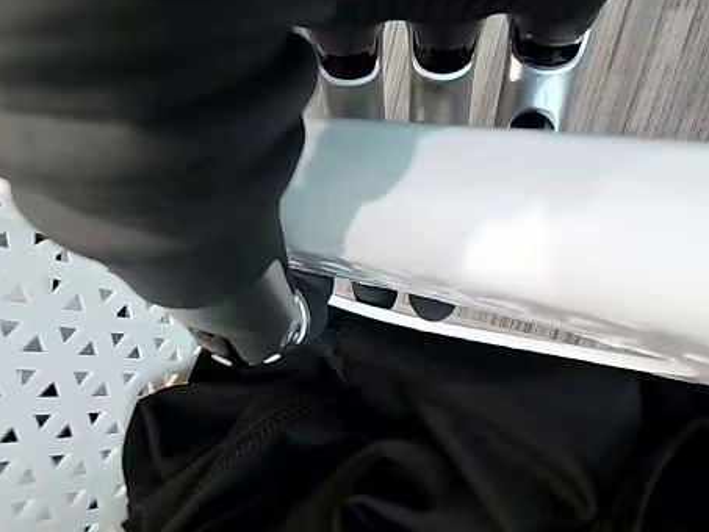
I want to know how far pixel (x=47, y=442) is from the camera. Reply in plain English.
Its depth is about 20.6 cm.
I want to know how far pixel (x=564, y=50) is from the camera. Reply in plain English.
Its depth is about 11.0 cm.
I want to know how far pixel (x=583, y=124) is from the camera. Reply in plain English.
Its depth is about 76.8 cm.
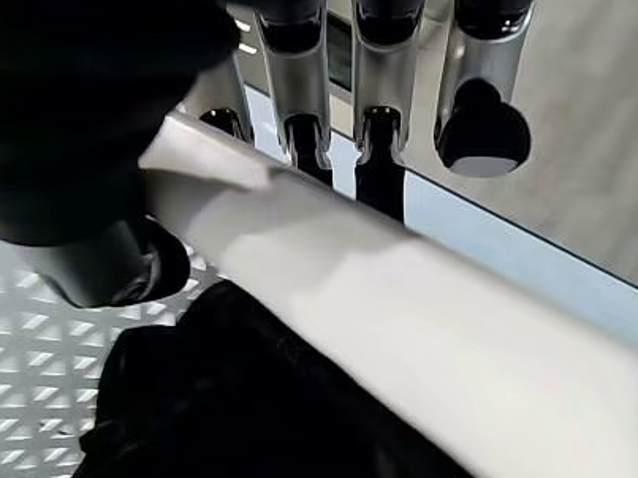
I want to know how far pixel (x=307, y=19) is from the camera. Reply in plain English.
Its depth is about 12.2 cm.
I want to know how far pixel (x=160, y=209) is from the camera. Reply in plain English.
Its depth is about 10.6 cm.
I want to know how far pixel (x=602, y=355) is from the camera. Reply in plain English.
Its depth is about 6.3 cm.
